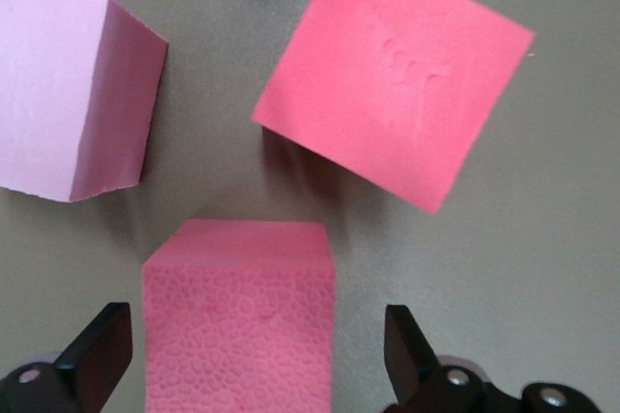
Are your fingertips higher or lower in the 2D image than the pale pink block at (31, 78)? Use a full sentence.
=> The fingertips are lower in the 2D image.
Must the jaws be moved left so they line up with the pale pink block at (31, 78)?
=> yes
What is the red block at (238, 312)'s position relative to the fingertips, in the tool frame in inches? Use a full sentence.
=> Relative to the gripper's fingertips, the red block at (238, 312) is positioned 0.2 inches to the left, 0.8 inches up and 1.2 inches back.
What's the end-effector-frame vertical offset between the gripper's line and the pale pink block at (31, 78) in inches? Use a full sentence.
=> The up/down offset of the pale pink block at (31, 78) from the tool axis, in the gripper's own frame, is 3.6 inches up.
